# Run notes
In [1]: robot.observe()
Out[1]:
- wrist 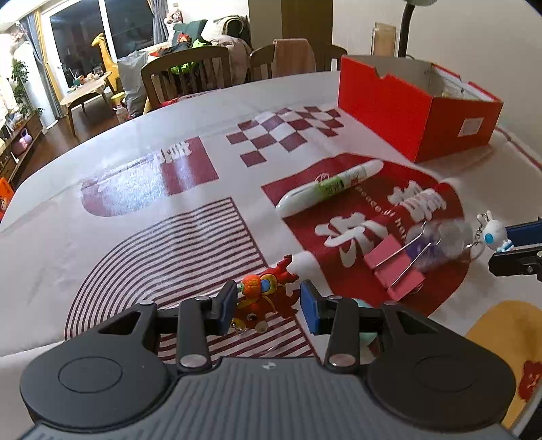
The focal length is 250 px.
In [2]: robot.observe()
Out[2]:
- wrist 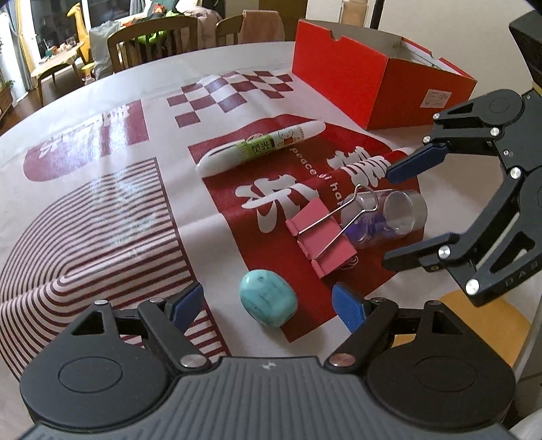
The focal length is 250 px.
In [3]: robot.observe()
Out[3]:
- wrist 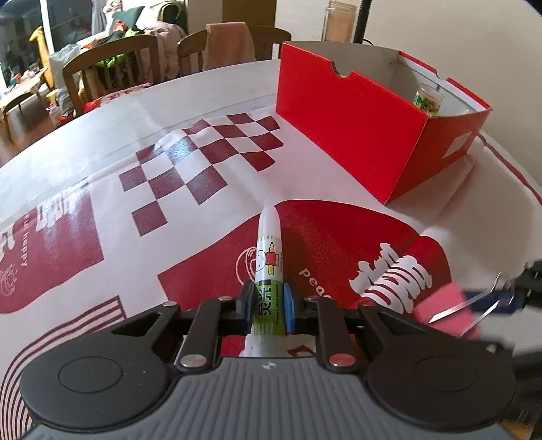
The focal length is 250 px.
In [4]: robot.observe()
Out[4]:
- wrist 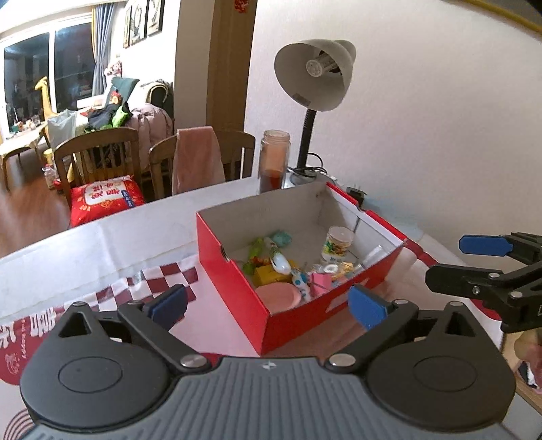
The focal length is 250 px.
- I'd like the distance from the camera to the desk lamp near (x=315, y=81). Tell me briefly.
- I'd estimate 40.5 cm.
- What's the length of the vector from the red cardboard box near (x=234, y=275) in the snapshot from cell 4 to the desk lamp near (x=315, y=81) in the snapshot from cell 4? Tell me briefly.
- Estimated: 36.3 cm.
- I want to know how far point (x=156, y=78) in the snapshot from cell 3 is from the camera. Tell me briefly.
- Looks like 93.7 cm.
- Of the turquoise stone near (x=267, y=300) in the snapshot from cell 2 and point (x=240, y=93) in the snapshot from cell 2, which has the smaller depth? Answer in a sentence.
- The turquoise stone near (x=267, y=300) in the snapshot from cell 2 is in front.
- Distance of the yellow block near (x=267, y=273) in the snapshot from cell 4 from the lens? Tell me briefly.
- It's 38.6 cm away.
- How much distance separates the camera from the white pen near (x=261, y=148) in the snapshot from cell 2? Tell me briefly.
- About 23.0 cm from the camera.
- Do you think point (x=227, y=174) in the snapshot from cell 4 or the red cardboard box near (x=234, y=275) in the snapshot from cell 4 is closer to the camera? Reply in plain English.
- The red cardboard box near (x=234, y=275) in the snapshot from cell 4, by the look of it.
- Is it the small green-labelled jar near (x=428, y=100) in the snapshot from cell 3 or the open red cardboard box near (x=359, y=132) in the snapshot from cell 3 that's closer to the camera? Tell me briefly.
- The open red cardboard box is in front.
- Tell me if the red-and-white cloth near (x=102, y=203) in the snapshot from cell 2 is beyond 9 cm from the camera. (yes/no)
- Yes.
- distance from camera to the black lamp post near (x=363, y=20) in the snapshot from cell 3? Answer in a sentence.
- The black lamp post near (x=363, y=20) in the snapshot from cell 3 sits about 42.7 cm away.
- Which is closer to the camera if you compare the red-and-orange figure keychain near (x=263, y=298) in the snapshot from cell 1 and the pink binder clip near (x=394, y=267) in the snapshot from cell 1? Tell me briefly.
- Going with the red-and-orange figure keychain.
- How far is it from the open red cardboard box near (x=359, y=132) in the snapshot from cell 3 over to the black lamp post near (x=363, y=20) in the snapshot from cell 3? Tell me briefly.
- About 47.1 cm apart.
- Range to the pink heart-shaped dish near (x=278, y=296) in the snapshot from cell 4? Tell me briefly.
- Around 36.3 cm.
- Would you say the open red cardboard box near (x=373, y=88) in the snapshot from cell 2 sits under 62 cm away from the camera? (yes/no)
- Yes.
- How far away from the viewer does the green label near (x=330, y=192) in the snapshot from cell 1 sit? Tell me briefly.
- 25.7 cm from the camera.
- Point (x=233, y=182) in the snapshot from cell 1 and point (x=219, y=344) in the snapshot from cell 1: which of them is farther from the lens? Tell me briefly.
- Point (x=233, y=182) in the snapshot from cell 1 lies farther out.
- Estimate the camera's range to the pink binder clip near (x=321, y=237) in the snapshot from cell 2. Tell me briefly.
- Roughly 17.4 cm from the viewpoint.
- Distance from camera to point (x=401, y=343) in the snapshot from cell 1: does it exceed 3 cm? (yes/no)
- Yes.
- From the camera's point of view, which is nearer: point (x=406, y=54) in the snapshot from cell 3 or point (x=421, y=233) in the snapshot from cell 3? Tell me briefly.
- Point (x=421, y=233) in the snapshot from cell 3 is in front.
